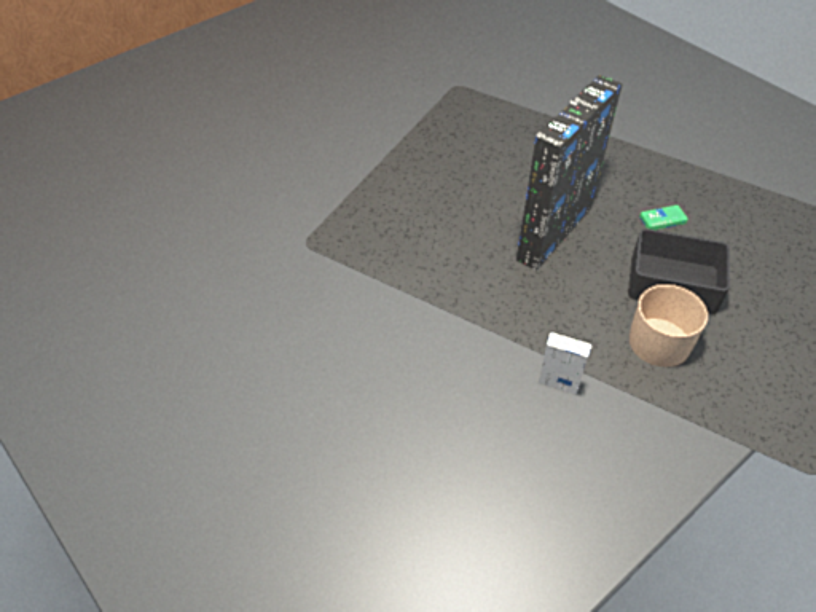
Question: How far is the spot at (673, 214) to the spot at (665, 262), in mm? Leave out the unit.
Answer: 84

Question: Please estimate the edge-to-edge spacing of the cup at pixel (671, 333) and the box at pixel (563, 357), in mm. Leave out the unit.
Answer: 79

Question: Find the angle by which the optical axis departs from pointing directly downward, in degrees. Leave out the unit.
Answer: 40

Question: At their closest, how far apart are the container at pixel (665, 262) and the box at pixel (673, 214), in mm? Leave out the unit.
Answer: 43

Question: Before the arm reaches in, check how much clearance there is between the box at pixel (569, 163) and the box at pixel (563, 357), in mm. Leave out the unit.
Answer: 152

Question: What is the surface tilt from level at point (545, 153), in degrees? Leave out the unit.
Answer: 90

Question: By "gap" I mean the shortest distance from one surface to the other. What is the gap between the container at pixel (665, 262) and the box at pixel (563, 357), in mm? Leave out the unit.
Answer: 147

